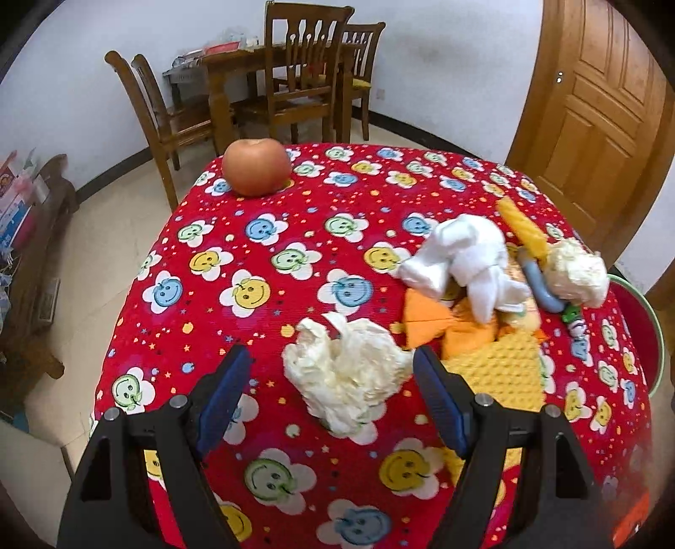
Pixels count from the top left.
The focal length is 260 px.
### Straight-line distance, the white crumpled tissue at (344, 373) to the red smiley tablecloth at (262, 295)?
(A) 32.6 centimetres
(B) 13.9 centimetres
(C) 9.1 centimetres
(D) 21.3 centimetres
(C)

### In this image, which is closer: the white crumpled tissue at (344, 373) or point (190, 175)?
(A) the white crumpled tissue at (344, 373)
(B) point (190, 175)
(A)

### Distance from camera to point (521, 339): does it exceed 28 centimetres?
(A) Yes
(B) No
(B)

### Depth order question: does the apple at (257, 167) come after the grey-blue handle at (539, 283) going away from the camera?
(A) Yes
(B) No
(A)

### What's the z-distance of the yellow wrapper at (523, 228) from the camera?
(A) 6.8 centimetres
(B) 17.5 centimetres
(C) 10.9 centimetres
(B)

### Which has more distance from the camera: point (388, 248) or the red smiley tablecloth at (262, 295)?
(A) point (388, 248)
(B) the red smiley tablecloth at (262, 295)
(A)

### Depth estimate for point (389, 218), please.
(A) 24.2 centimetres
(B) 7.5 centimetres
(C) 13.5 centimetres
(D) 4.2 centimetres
(A)

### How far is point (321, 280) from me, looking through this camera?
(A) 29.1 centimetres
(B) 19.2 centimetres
(B)

